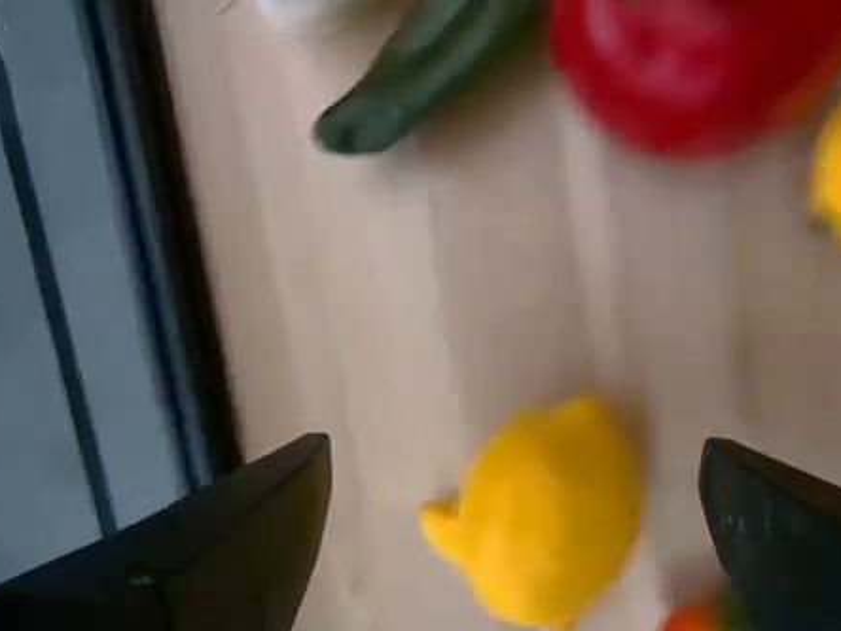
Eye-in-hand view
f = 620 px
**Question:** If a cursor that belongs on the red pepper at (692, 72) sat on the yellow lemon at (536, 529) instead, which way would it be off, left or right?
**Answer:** left

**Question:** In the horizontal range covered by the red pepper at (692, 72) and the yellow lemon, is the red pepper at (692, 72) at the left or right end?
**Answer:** right

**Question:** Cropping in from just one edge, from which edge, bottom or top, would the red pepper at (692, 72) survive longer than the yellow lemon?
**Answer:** bottom

